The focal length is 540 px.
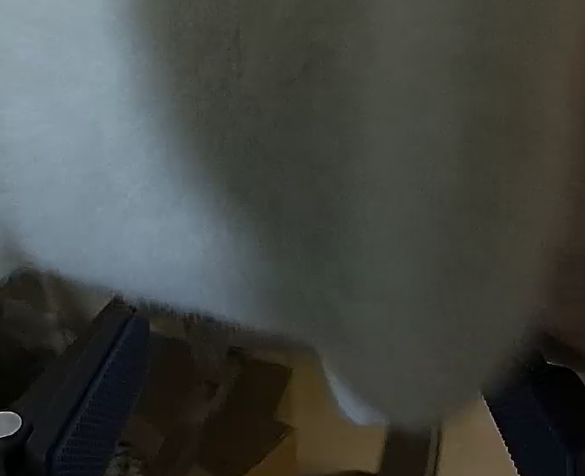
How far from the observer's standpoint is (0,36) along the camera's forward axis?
0.072 m

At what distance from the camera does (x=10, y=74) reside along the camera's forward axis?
0.076 m

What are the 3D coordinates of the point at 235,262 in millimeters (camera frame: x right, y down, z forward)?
(-9, 4, 88)

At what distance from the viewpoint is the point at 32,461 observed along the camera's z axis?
0.237ft

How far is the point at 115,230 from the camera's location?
9.3 cm

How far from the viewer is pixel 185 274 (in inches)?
3.70

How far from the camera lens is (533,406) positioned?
0.270ft

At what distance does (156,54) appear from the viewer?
0.067 meters

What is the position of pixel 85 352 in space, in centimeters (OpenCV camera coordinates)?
(-4.0, 2.3, 9.6)

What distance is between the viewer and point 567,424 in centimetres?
7.6

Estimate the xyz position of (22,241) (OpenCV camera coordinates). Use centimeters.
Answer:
(-5.9, 0.2, 10.7)

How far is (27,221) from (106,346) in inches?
1.21

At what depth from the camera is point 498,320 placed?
77 millimetres
